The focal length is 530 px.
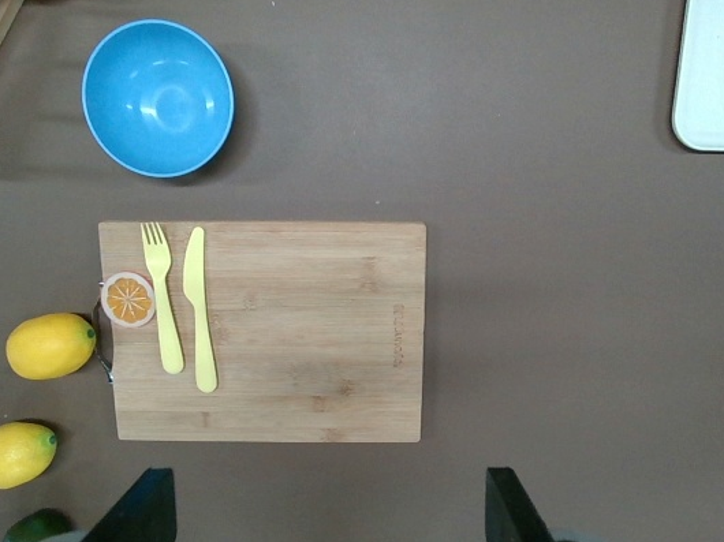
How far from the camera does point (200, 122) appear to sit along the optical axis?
0.514 metres

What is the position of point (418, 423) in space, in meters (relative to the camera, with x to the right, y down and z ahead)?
(0.061, 0.165, 0.566)

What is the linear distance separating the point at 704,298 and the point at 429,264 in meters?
0.294

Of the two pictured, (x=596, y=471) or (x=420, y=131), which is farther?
(x=596, y=471)

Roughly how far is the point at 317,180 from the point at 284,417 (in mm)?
252

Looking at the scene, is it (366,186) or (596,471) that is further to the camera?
(596,471)

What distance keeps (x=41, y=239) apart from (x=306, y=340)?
293mm

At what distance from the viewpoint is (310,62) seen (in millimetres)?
516

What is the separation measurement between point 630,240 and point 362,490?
395 mm

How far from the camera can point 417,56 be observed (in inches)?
20.24

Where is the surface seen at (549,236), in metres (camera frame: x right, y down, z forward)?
(0.193, -0.035, 0.543)

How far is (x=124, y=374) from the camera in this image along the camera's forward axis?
55.7 cm

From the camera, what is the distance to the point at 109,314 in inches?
21.35

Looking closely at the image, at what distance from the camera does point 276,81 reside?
519 mm

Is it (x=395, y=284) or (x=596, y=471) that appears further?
(x=596, y=471)

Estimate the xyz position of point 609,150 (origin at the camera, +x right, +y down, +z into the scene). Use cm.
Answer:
(24.8, -12.0, 52.8)

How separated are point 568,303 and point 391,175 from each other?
0.230 meters

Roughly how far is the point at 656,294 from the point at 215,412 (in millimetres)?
485

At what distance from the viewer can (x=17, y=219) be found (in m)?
0.541

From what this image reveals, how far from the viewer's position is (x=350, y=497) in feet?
1.938

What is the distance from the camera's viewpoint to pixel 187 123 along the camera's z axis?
51.5cm
